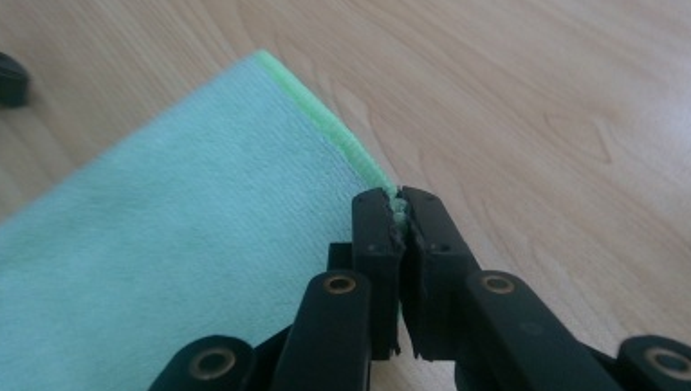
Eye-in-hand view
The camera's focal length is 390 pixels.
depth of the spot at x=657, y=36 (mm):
176
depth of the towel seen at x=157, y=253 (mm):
130
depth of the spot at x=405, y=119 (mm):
164
